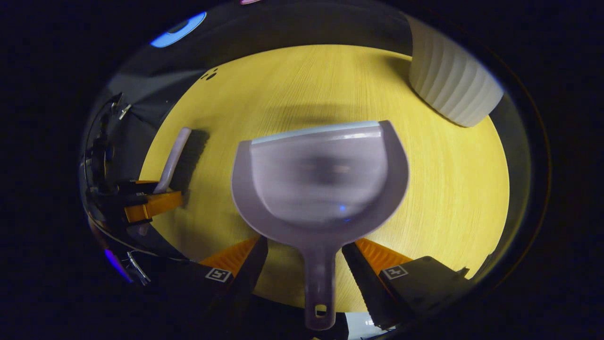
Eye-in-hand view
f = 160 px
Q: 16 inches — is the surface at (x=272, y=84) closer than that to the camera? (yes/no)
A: Yes
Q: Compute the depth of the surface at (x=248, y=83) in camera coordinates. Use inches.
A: Roughly 11.4 inches
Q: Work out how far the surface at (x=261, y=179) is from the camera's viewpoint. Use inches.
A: Roughly 6.8 inches
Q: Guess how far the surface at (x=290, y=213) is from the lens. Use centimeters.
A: Roughly 15.9 centimeters
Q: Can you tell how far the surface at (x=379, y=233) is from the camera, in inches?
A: Roughly 5.9 inches
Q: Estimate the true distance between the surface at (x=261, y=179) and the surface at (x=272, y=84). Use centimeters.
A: Roughly 24.7 centimeters
